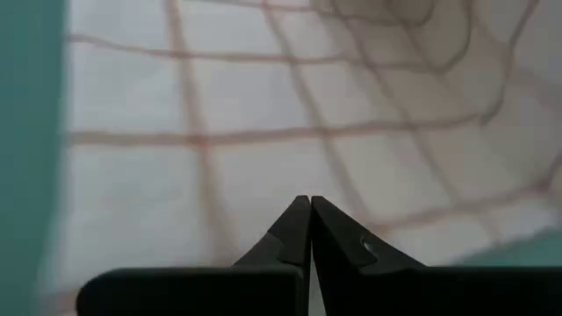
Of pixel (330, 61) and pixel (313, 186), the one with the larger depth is pixel (330, 61).
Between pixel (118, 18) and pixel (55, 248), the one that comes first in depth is pixel (55, 248).
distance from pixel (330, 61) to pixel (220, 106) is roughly 9 cm
